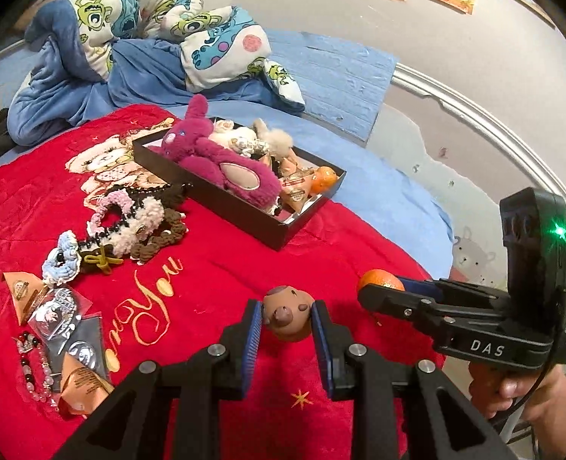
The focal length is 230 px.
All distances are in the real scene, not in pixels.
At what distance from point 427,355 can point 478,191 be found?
743 mm

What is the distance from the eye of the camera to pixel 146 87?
587 mm

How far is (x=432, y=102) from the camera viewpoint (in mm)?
601

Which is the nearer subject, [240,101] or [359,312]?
[359,312]

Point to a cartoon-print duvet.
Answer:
[170,35]

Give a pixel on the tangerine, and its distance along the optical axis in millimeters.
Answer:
(381, 280), 158 millimeters

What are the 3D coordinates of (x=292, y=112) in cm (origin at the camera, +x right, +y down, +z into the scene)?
(4.0, -49.9, 89.0)

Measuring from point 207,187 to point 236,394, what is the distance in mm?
241

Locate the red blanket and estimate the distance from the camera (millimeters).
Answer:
[215, 266], 220 millimeters

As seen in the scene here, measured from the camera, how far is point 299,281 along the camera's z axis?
23.4 centimetres

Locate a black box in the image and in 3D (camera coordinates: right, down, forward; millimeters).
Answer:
(284,228), at (2, -1, 236)

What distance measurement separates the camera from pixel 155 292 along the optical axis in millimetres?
179

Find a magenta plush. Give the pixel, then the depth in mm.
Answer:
(223, 160), 268 mm

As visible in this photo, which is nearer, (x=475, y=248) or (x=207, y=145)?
(x=207, y=145)

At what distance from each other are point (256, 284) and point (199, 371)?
15.4 cm

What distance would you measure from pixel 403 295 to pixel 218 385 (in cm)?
12.6

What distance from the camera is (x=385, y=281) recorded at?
157 millimetres

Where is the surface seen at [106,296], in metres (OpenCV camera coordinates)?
(-0.162, 0.057, 0.160)

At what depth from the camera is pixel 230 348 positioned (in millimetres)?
79

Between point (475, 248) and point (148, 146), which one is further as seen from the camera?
point (475, 248)

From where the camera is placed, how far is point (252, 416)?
125 mm

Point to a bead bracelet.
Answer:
(38, 368)

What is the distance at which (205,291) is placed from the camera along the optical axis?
195 millimetres
